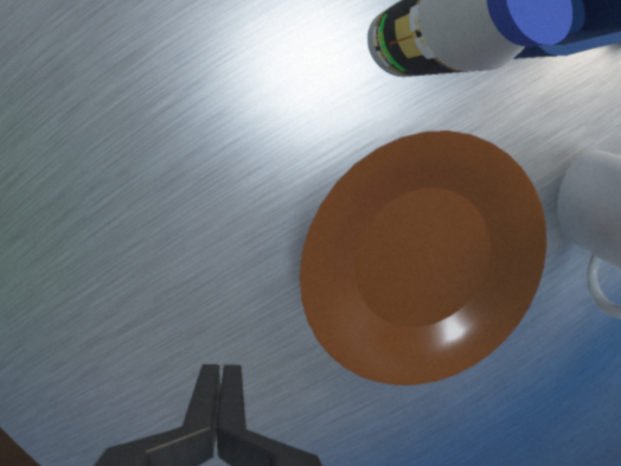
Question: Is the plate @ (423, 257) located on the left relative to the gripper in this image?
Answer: No.

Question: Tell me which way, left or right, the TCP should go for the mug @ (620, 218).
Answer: Right.

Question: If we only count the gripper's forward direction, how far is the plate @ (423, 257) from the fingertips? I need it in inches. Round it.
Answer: 7 in more.

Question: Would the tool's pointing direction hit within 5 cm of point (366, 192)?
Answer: No.

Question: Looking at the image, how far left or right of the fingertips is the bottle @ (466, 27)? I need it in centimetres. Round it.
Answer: Approximately 9 cm to the right.

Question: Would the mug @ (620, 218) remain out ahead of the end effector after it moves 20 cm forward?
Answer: No.

